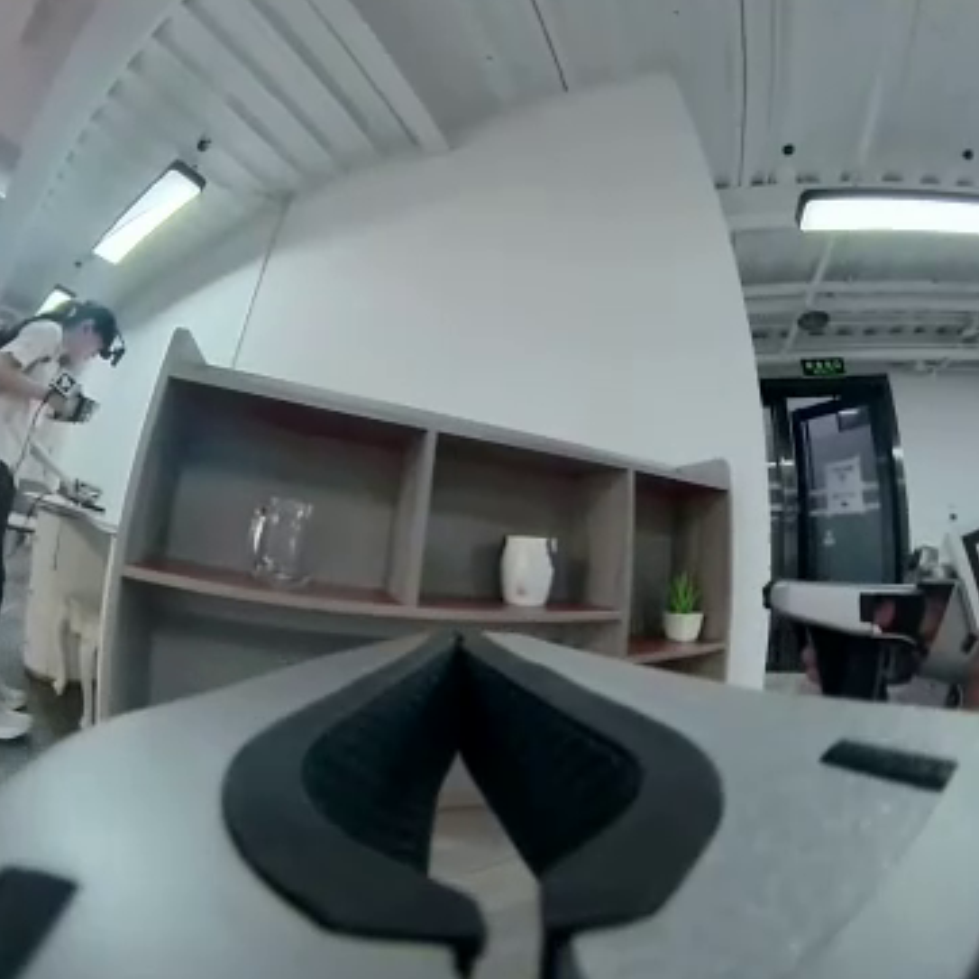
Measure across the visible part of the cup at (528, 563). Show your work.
Physical size ≈ 9.8 cm
Edges: (528, 536), (528, 607)
Apparent size = 607 - 536 = 71 px
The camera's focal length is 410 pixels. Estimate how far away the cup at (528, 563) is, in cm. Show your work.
Depth = focal length * physical size / apparent size = 410 * 9.8 / 71 = 56.6 cm
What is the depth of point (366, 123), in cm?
162.4
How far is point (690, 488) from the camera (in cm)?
66.7
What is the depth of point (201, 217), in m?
2.192
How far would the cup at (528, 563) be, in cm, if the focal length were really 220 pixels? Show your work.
Depth = focal length * physical size / apparent size = 220 * 9.8 / 71 = 30.4 cm
